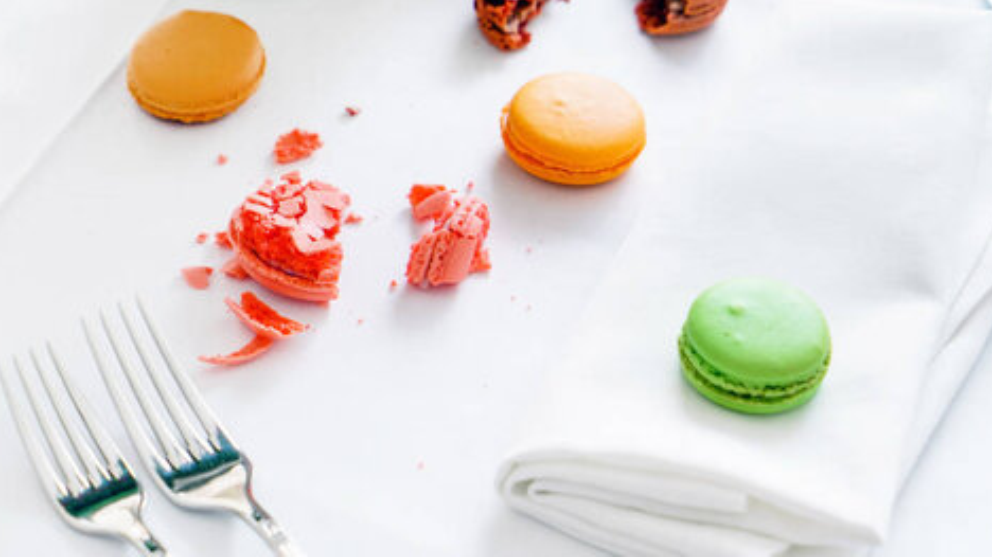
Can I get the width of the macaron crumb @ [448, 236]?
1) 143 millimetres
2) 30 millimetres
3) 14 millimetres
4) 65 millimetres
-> 2) 30 millimetres
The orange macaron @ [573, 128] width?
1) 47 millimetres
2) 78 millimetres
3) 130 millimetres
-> 1) 47 millimetres
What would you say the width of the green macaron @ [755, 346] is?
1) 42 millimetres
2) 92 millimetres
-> 1) 42 millimetres
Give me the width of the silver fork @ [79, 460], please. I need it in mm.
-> 24 millimetres
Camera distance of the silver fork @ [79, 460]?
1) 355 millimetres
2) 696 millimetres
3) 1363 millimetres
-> 2) 696 millimetres
